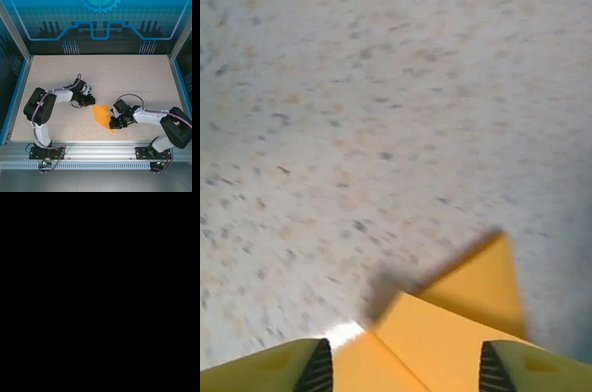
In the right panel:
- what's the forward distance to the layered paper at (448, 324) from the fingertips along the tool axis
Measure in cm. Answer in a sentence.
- The along-axis distance from the fingertips to the layered paper at (448, 324) works out to 7.8 cm.
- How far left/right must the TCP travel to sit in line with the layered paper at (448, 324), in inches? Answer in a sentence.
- The sideways correction needed to align the end effector with the layered paper at (448, 324) is 0.7 in right.
